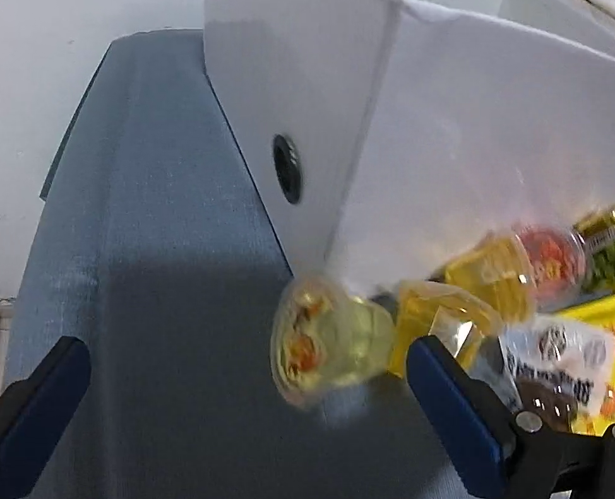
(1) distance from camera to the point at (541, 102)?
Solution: about 10.0 cm
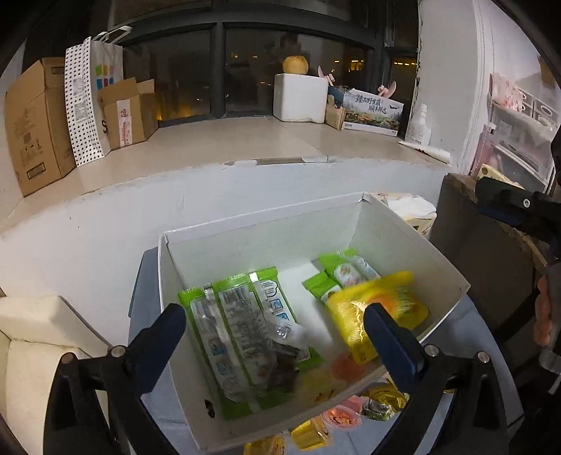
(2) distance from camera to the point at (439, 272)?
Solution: about 20.3 cm
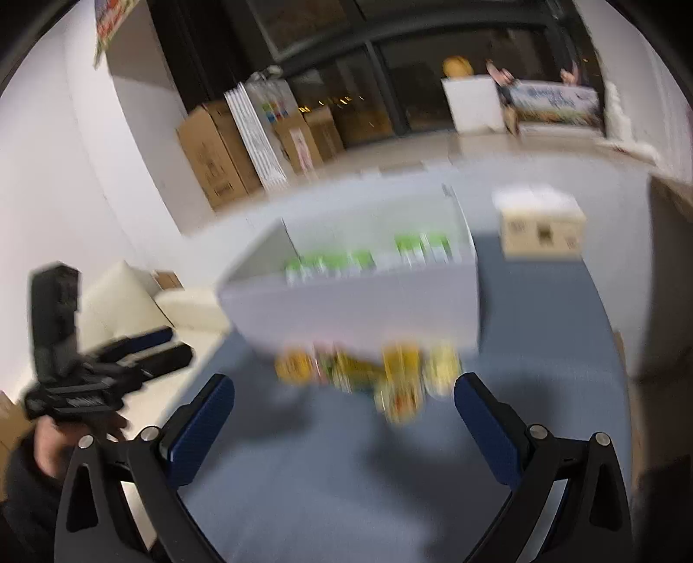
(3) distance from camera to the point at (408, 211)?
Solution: about 37.3 cm
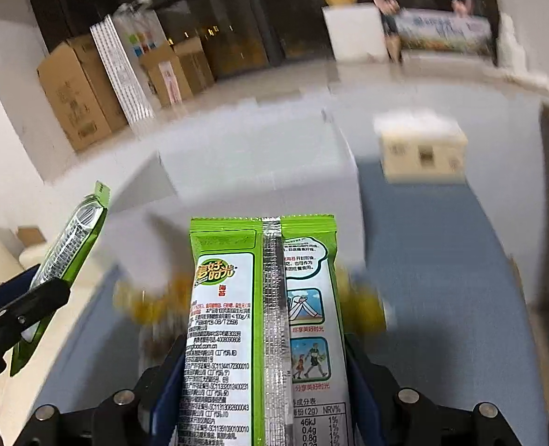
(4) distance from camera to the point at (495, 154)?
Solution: about 46.4 cm
